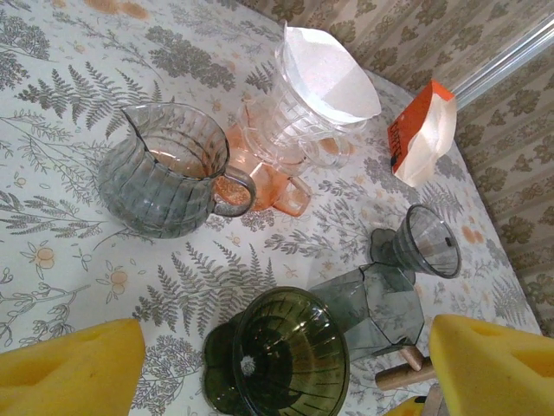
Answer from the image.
Prompt: what move, relative to the hand itself, reaches the green dripper at column 290, row 355
Use cm.
Response: I'd say 0.7 centimeters right, 18.3 centimeters down and 14.9 centimeters forward.

Prompt: Operator question: is the grey faceted jar at column 376, row 307 on the right of the gripper? Return a boolean.
Response: True

Prompt: Within 2 centimeters, is the end effector aimed at the coffee filter at column 329, row 77? Return a boolean.
Response: False

Prompt: Measure how far the grey funnel at column 428, row 243 is from the gripper's fingertips. Use cm.
Response: About 44.5 centimeters from the grey funnel at column 428, row 243.

